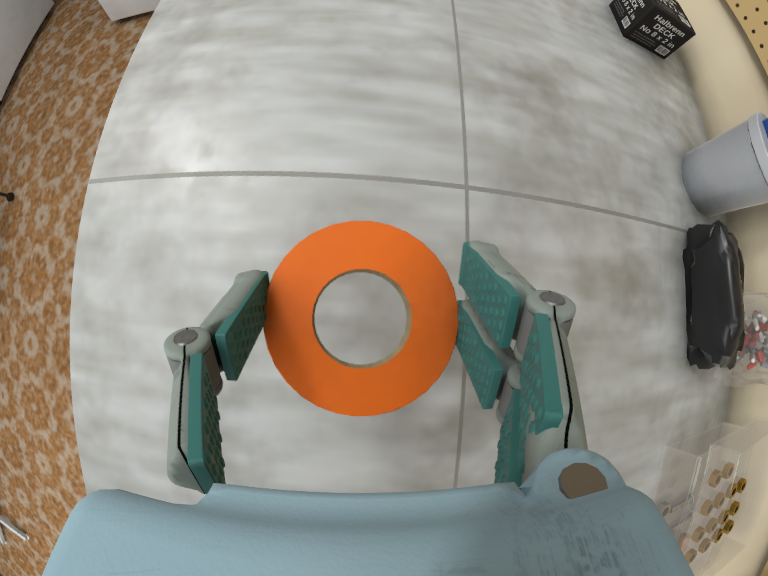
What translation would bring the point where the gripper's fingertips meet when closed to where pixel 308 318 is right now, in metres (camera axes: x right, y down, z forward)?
(-0.022, 0.005, 0.006)

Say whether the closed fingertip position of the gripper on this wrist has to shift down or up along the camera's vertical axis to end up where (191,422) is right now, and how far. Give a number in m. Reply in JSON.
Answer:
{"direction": "down", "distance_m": 0.021}

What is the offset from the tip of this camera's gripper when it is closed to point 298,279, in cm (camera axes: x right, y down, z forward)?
(-2.6, -1.1, 0.6)

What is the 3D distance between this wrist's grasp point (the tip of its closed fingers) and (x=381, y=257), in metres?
0.02

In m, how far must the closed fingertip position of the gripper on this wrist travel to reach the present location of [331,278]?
0.02

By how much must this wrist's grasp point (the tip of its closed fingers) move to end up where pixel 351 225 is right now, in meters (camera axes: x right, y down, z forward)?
(-0.006, -0.033, 0.010)

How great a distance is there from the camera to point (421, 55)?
0.26 m

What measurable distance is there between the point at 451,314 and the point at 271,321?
0.07 m

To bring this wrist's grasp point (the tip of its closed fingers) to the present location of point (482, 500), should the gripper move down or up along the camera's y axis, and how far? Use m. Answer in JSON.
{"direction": "down", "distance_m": 0.021}

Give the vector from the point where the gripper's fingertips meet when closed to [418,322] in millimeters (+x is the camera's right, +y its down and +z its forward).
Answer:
(21, 7, 11)

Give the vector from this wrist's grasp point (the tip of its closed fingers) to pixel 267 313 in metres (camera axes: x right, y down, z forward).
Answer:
(-0.039, 0.003, 0.004)

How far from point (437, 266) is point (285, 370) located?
0.245 ft

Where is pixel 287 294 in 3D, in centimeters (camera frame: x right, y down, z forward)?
(-3.8, 0.3, 13.5)

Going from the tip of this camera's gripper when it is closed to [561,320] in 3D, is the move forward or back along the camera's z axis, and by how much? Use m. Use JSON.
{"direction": "back", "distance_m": 0.047}

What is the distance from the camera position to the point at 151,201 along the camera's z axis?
8.78 inches

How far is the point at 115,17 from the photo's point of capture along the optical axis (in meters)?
1.08

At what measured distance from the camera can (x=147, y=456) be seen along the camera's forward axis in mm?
206

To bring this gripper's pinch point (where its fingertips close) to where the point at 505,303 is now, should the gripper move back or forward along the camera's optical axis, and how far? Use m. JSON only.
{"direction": "back", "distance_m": 0.035}

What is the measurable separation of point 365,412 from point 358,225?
7.6 cm

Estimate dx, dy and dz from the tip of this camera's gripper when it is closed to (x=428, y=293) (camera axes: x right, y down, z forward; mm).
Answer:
(26, -5, 12)
